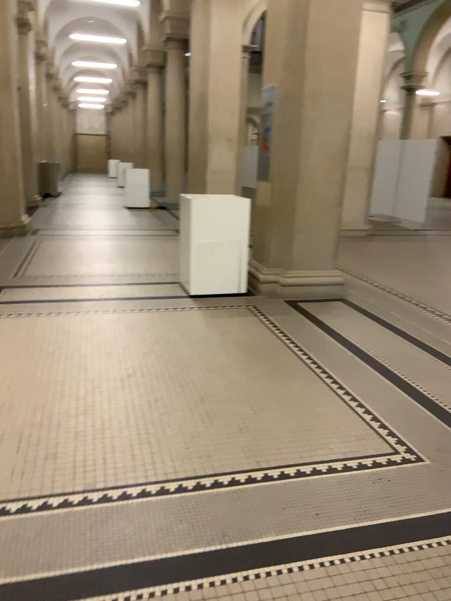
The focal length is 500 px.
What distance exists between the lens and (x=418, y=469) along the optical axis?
7.78ft

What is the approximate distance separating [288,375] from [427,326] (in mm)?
1752

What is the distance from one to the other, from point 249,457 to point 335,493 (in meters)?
0.44

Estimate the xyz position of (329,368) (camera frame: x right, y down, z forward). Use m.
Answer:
(0.71, 0.49, 3.48)

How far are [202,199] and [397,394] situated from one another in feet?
9.01

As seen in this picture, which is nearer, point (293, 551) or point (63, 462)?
point (293, 551)

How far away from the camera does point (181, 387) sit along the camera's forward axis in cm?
312

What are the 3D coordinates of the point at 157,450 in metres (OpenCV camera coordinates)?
(-0.34, 0.74, 2.44)

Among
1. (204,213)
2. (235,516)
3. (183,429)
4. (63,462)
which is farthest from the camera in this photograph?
(204,213)

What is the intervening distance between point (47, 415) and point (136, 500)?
89 cm

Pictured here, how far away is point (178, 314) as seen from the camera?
452 cm

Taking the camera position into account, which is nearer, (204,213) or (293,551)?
(293,551)

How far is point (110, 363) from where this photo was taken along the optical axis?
341 cm

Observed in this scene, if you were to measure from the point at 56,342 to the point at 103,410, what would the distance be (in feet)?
3.83

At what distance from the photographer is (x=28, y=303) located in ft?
15.2

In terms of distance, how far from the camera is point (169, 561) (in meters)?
1.77

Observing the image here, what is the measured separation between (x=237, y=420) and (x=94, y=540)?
107 cm

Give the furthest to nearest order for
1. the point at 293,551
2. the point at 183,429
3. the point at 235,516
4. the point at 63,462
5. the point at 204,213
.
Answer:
the point at 204,213
the point at 183,429
the point at 63,462
the point at 235,516
the point at 293,551

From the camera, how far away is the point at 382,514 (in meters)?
2.06

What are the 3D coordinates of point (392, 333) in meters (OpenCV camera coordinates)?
(1.40, 0.29, 4.22)

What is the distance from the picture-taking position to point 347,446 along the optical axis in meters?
2.54

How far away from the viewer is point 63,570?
1.72 m
